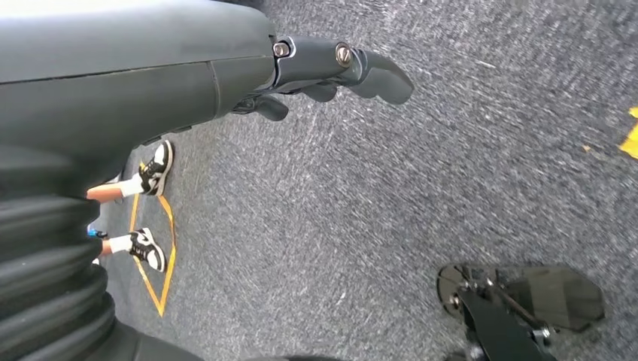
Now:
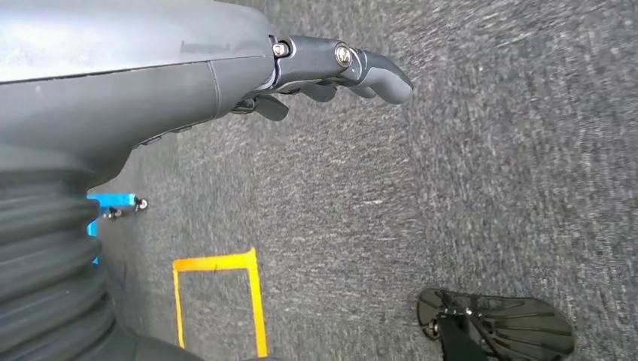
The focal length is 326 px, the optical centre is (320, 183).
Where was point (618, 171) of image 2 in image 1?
out of view
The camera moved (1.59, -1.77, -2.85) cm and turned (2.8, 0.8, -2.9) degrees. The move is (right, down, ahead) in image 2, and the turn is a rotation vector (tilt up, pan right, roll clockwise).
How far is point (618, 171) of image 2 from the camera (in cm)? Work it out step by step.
Match in image 1: out of view, so can't triangulate
Depth by eye ~ 58.2 cm
